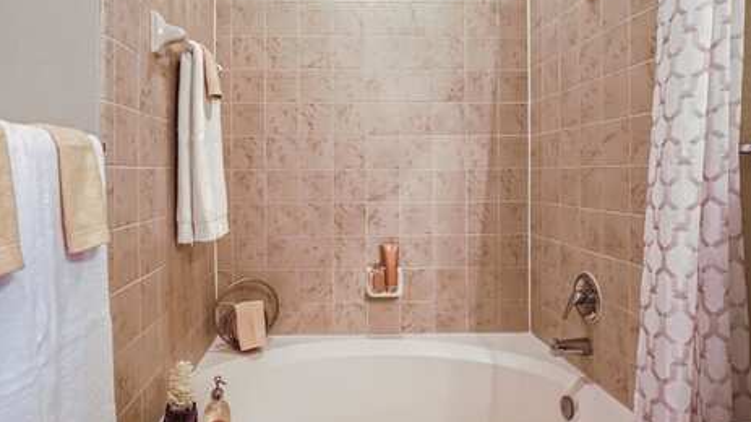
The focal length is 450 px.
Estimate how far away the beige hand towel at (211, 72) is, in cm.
160.4
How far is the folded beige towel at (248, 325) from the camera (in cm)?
197.8
